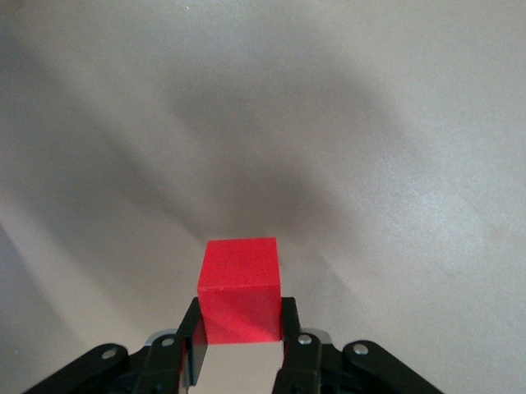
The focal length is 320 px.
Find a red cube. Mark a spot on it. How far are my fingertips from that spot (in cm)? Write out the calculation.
Where the fingertips would meet: pixel (244, 313), depth ≈ 16.4 cm
Red cube: pixel (238, 286), depth ≈ 12.7 cm
Ahead = object depth - fingertip depth = 12.7 - 16.4 = -3.7 cm
Right of the fingertips ≈ 0.0 cm
Down from the fingertips ≈ -2.4 cm
Distance = sqrt(ahead^2 + right^2 + down^2) = sqrt((-3.7)^2 + 0.0^2 + (-2.4)^2) = 4.4 cm
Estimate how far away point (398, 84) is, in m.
0.17
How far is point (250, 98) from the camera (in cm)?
19.6
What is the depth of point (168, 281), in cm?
24.3
